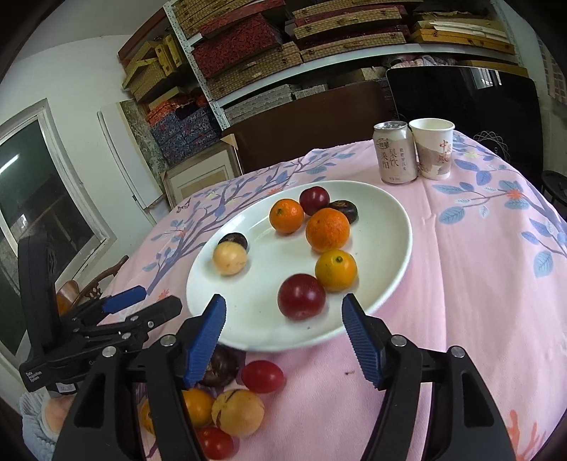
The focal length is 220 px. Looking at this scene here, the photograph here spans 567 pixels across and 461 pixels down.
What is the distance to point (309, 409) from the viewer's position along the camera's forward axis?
4.84 inches

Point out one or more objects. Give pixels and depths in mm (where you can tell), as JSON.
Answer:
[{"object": "pink drink can", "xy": [394, 153], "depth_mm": 267}, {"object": "paper cup", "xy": [433, 148], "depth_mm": 233}, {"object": "pale yellow fruit", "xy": [229, 258], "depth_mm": 246}, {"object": "white plate", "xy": [255, 330], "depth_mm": 186}, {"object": "wooden chair", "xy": [92, 284]}]

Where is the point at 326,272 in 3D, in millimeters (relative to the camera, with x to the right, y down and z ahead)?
(34, 25, 174)

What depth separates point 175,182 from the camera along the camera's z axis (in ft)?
4.320

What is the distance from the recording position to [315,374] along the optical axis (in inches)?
5.69

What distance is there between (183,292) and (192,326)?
22.6cm

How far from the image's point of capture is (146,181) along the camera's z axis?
4.198 ft

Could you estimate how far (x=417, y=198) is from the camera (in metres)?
0.254

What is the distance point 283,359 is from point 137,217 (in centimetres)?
147.0

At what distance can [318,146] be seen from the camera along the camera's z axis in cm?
102.6

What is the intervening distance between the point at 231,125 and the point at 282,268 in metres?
1.172

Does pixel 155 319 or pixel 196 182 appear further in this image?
pixel 196 182

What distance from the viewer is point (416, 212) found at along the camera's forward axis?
0.235 metres

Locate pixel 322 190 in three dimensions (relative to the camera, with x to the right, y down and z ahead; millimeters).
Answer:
(49, -68, 280)

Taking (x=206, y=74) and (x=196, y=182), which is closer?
(x=206, y=74)

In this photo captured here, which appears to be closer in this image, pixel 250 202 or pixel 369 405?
pixel 369 405

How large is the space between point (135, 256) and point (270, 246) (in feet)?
1.312

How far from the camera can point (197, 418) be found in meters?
0.116
